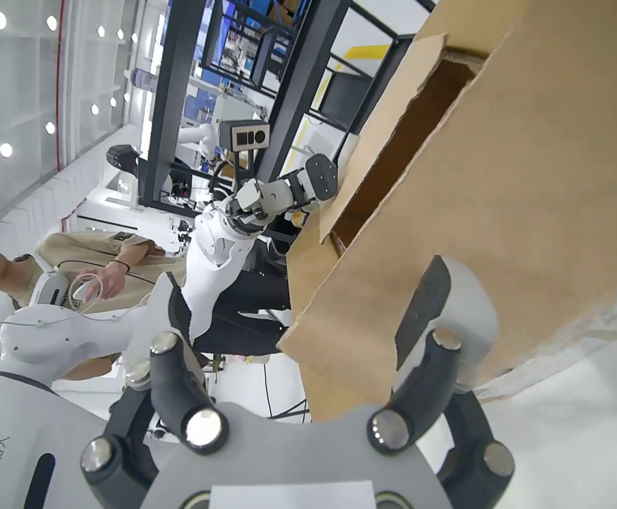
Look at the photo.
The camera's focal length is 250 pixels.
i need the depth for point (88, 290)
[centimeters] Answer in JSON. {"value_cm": 67.0}
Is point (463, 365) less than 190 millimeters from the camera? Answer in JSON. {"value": true}
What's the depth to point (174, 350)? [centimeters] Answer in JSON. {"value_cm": 7.5}
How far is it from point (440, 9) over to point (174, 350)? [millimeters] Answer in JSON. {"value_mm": 373}
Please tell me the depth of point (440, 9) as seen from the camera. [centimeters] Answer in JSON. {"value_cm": 23.2}
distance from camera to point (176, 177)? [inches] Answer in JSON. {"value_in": 49.0}
